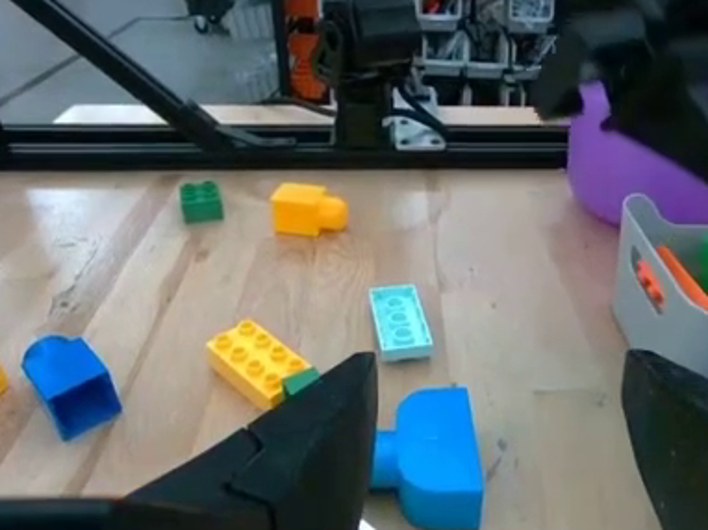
Suppose the right side of the image were blacked out. Would the blue brick at (63, 369) be hidden?
Answer:
no
Suppose the blue brick at (63, 369) gets nudged to the left in the picture; would it end up more centred?
Answer:
no
